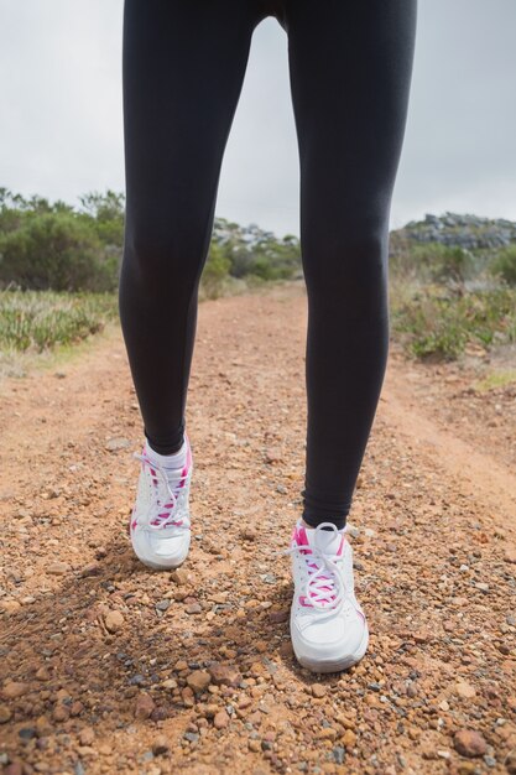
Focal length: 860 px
**How wide is the white sneaker at (324, 601), for grasping purposes? (Unit: centimeters) Digits only.**
8.3

**Estimate the distance that separates the white sneaker at (324, 601) and the white shoelace at (327, 570). (Unit: centimeters) Digits only.**
4.3

**In this picture, how far from the camera is the white shoelace at (327, 570)? (Unit: centimeters) Digits only.**
114.8

